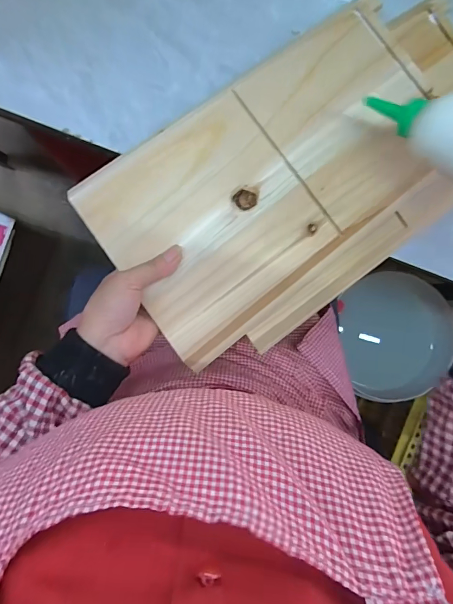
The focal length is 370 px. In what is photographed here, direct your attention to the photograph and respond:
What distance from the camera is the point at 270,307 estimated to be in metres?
0.38

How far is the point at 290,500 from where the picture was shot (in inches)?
7.26

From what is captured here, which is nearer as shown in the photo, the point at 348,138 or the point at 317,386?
the point at 348,138

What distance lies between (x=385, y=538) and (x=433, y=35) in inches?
18.42

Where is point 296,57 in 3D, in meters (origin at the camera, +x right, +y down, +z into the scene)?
(0.071, -0.248, 0.379)

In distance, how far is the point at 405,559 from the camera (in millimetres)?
172

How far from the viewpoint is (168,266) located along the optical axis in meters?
0.36

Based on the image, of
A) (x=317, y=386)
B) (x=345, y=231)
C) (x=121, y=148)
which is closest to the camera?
(x=345, y=231)

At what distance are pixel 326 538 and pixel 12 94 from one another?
1.646 feet

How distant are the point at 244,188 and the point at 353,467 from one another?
0.885 ft

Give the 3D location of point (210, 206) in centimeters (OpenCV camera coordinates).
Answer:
(-1.6, -9.7, 37.8)

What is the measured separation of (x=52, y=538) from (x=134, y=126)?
0.39m

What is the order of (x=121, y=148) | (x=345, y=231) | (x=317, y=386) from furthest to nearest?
(x=317, y=386) > (x=121, y=148) > (x=345, y=231)

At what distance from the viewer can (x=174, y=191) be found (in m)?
0.38

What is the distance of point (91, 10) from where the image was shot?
413 mm

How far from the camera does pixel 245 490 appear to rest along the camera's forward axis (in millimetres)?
177

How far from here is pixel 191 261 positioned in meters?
0.38

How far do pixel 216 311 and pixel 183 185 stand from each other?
0.13 meters

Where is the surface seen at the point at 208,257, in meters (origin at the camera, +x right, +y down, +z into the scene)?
(-0.019, -0.045, 0.376)

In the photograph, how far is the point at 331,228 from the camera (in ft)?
1.21

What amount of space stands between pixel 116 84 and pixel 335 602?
47.7cm

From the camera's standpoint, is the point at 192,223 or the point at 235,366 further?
the point at 235,366

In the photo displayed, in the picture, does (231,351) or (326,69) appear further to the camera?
(231,351)
